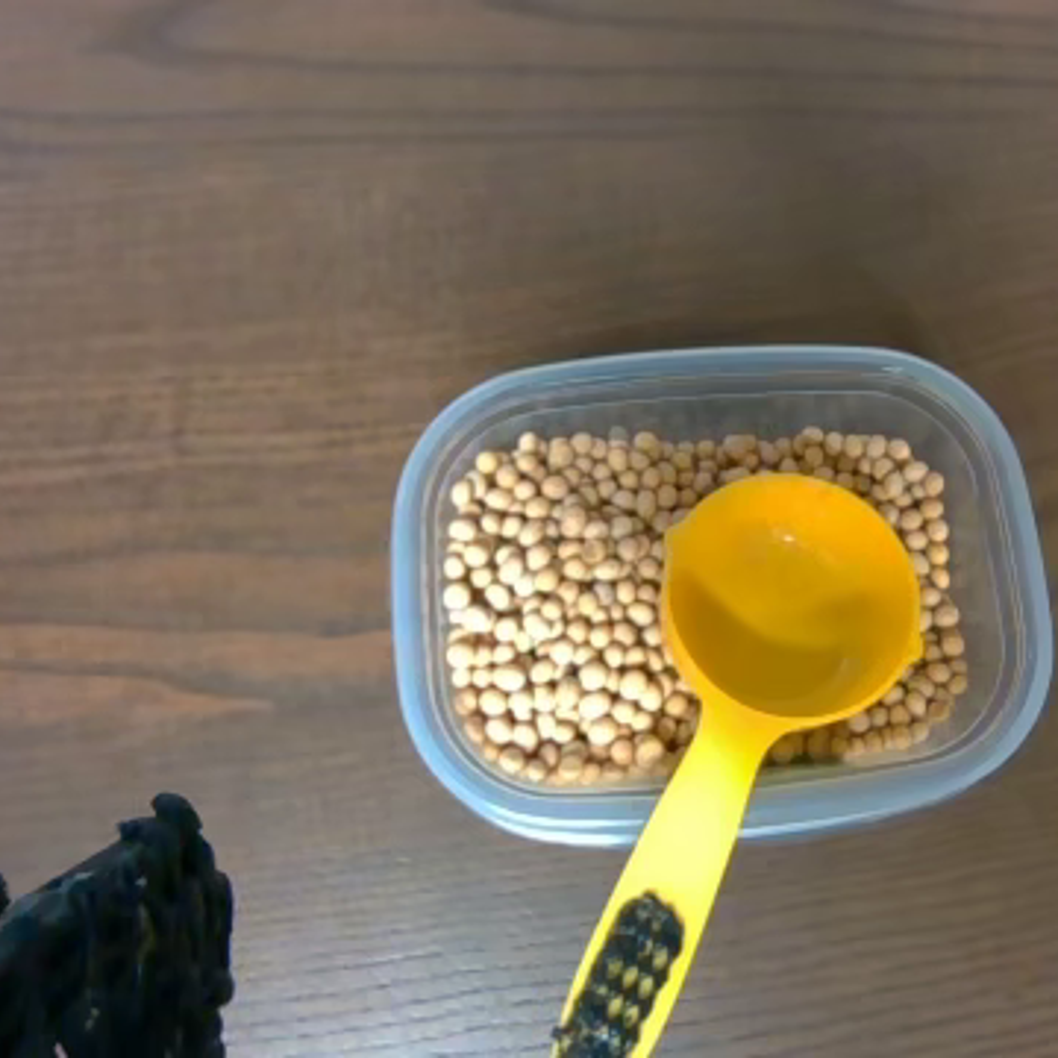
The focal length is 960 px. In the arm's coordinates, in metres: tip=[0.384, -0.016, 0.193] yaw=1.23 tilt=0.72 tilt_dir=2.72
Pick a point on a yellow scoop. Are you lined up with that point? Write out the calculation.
Yellow scoop: pixel (786, 592)
Spot straight below the gripper: (625, 836)
Gap right in the image ≈ 0.040 m
Gap up in the image ≈ 0.060 m
Image right, in the arm's axes = (cos(yaw), sin(yaw)) = (cos(1.23), sin(1.23)) = (0.334, 0.942)
Image up, in the arm's axes = (-sin(yaw), cos(yaw)) = (-0.942, 0.334)
Move = gap right × image right + gap up × image up = 0.040 × (0.334, 0.942) + 0.060 × (-0.942, 0.334) = (-0.043, 0.058) m
Target = tip + move = (0.384, -0.016) + (-0.043, 0.058) = (0.341, 0.042) m
Length of the move = √((-0.043)² + 0.058²) = 0.072 m
Lined up (within 0.02 m)? 0.072 ≥ 0.02, so no
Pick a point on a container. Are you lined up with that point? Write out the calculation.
Container: pixel (768, 392)
Spot straight below the gripper: (625, 836)
Gap right in the image ≈ 0.036 m
Gap up in the image ≈ 0.114 m
Image right, in the arm's axes = (cos(yaw), sin(yaw)) = (cos(1.23), sin(1.23)) = (0.334, 0.942)
Image up, in the arm's axes = (-sin(yaw), cos(yaw)) = (-0.942, 0.334)
Move = gap right × image right + gap up × image up = 0.036 × (0.334, 0.942) + 0.114 × (-0.942, 0.334) = (-0.095, 0.072) m
Target = tip + move = (0.384, -0.016) + (-0.095, 0.072) = (0.289, 0.056) m
Length of the move = √((-0.095)² + 0.072²) = 0.119 m
Lined up (within 0.02 m)? 0.119 ≥ 0.02, so no
